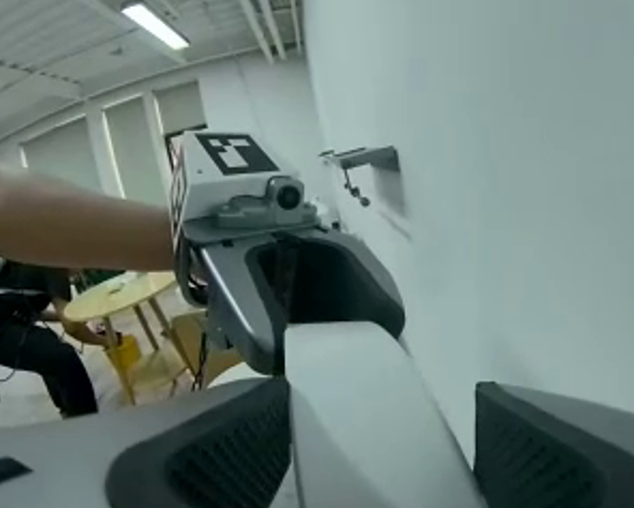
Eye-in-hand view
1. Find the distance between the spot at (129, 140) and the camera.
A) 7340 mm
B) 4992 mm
B
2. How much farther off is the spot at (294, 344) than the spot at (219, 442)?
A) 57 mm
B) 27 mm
A
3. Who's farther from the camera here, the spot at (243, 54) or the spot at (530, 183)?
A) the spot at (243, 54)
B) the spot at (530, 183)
A
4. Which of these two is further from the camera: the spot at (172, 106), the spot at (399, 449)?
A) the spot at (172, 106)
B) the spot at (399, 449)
A
